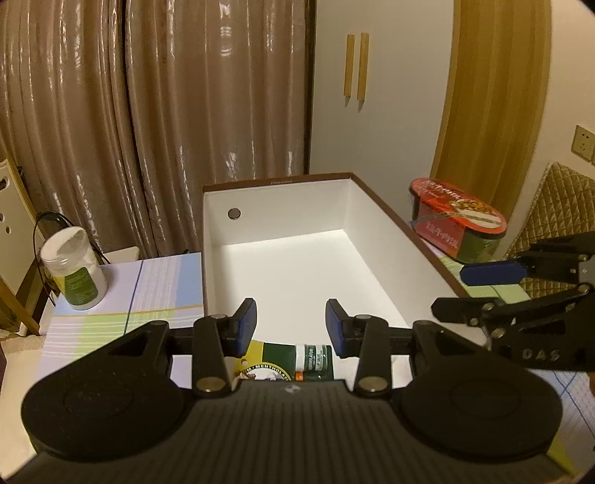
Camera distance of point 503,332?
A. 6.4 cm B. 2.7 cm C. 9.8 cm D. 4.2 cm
C
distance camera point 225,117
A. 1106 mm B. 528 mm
A
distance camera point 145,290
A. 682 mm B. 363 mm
B
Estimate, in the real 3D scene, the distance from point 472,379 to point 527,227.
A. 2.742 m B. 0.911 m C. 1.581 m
B
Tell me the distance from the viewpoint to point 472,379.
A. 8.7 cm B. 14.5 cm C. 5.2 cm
C
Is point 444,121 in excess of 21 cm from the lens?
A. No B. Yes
B
